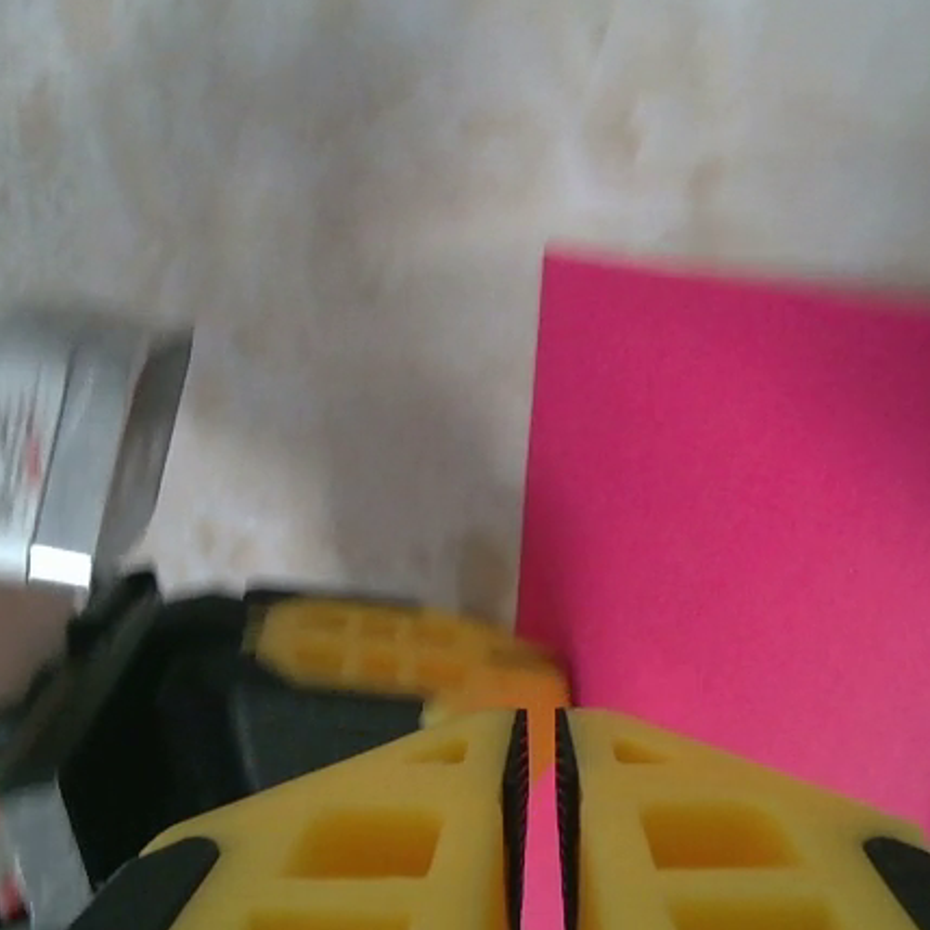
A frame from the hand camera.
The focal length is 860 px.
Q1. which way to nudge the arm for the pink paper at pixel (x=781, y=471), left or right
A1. right

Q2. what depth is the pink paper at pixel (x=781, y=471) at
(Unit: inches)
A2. 5.5 inches

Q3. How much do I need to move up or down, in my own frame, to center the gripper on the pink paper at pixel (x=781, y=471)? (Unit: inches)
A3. up by 0.2 inches

